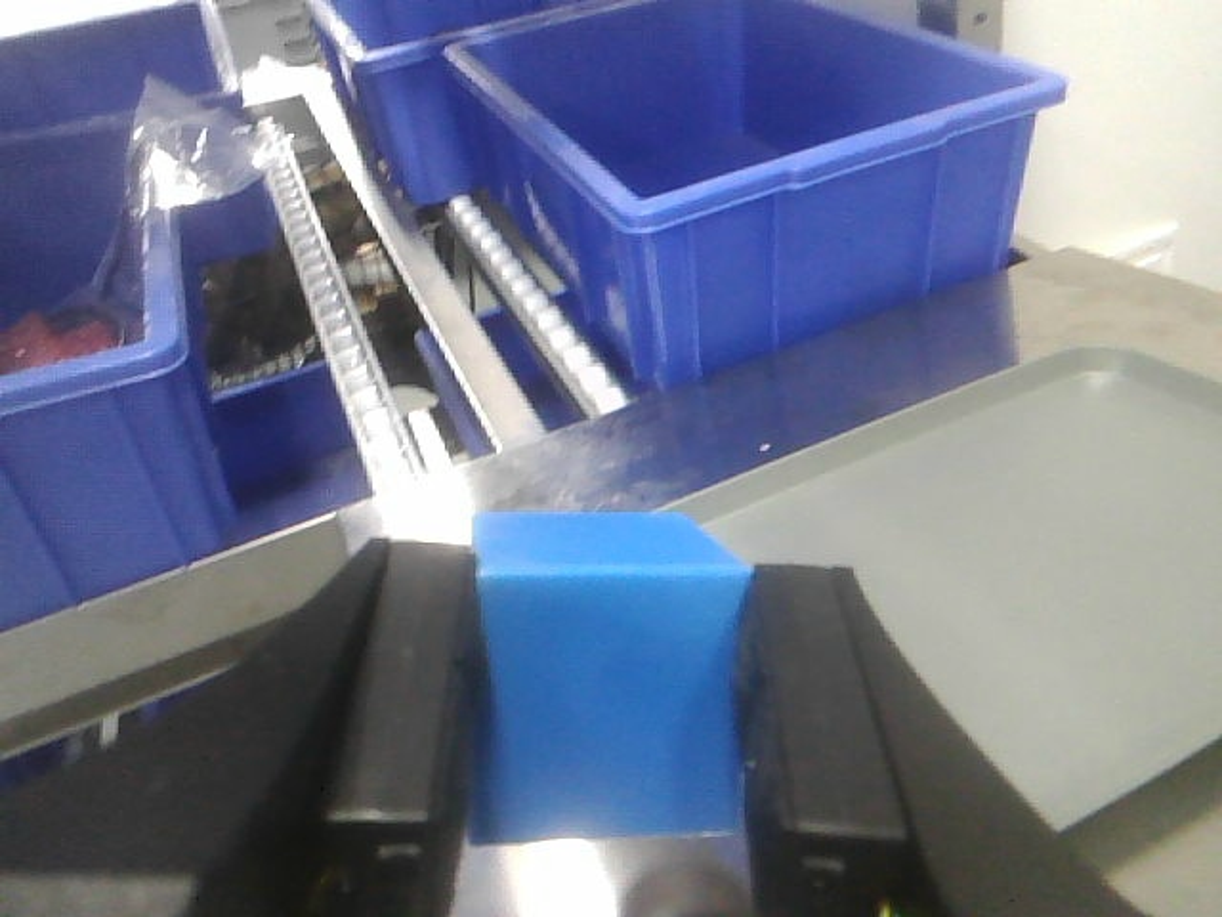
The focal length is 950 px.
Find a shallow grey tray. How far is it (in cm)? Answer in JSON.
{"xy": [1024, 520], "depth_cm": 48.7}
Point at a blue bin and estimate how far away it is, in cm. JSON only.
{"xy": [745, 176], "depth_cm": 61.3}
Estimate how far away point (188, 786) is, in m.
0.069
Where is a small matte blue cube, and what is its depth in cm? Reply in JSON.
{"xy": [608, 610], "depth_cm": 11.4}
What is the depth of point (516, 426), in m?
0.664
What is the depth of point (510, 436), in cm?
65.6
